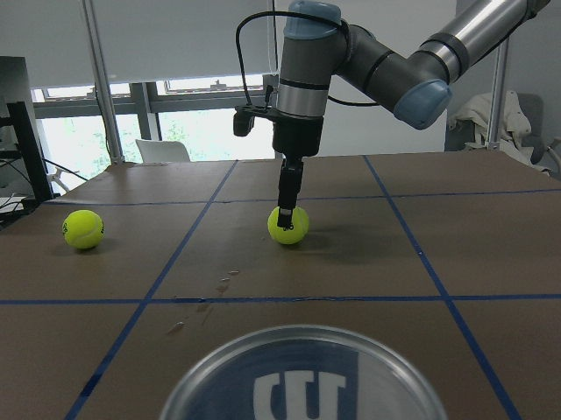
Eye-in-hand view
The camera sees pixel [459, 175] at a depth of 102cm.
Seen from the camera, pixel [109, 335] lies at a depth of 49cm.
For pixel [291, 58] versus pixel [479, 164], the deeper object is pixel [479, 164].
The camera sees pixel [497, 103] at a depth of 119cm.
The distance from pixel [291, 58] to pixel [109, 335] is 42cm.
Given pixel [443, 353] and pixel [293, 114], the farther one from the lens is pixel [293, 114].
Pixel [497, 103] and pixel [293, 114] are 89cm apart.
